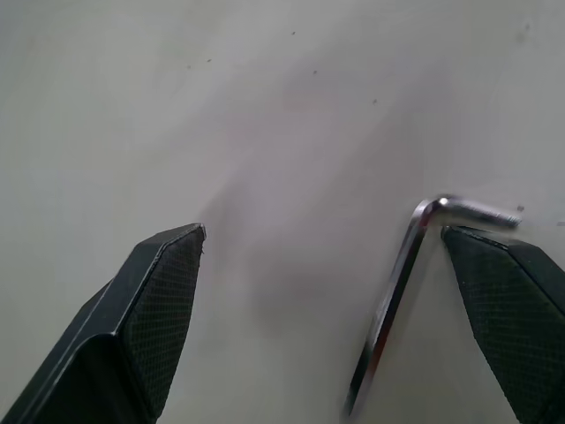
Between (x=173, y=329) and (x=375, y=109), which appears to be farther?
(x=375, y=109)

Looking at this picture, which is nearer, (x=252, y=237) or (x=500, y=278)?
(x=500, y=278)

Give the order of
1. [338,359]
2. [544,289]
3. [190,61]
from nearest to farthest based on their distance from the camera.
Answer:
1. [544,289]
2. [338,359]
3. [190,61]

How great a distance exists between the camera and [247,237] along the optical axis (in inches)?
4.78

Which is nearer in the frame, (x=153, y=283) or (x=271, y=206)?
(x=153, y=283)

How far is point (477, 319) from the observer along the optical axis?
8.3cm

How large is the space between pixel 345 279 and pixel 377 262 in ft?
0.04

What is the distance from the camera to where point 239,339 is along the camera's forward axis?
0.359 ft

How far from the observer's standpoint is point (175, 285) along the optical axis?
0.08m

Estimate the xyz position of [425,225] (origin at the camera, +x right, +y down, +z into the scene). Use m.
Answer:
(0.044, 0.004, 0.105)

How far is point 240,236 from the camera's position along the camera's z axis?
0.400 ft

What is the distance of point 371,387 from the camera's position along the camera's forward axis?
98 millimetres

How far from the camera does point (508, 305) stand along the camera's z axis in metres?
0.07

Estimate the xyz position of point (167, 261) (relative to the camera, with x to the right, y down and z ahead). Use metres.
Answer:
(-0.024, 0.010, 0.074)

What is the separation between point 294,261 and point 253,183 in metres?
0.03

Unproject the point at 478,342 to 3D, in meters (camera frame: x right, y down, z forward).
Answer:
(0.048, 0.031, 0.082)

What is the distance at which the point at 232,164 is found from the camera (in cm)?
13.2

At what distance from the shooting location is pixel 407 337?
9.8 centimetres

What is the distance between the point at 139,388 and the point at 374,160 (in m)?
0.09

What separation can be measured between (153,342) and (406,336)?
0.07m

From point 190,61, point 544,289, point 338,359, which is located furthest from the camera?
point 190,61

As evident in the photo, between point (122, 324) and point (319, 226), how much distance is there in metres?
0.07
